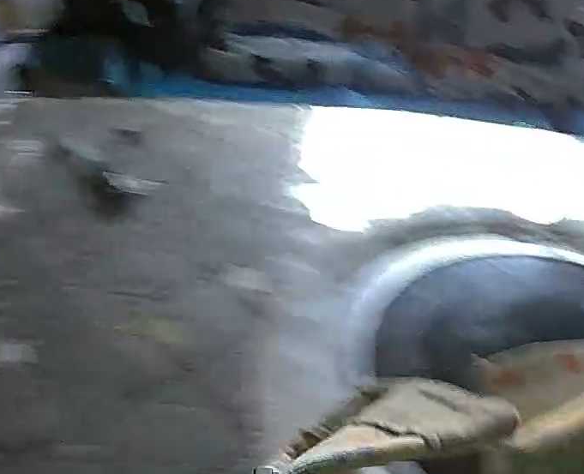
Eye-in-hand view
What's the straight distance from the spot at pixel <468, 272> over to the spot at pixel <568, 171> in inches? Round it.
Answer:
Around 8 inches.
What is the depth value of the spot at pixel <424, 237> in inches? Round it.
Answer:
Around 15 inches.
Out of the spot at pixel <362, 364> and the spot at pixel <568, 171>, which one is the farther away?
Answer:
The spot at pixel <568, 171>.
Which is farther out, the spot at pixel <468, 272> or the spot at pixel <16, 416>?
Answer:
The spot at pixel <468, 272>.
